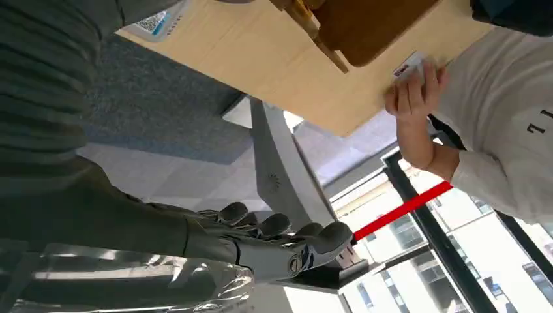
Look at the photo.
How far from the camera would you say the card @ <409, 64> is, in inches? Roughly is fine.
approx. 19 in
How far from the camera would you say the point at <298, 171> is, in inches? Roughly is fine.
approx. 58 in
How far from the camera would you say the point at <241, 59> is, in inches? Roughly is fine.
approx. 13 in
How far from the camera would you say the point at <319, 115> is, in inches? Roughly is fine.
approx. 20 in
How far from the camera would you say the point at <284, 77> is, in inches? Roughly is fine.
approx. 15 in
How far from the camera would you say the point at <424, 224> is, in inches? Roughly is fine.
approx. 131 in
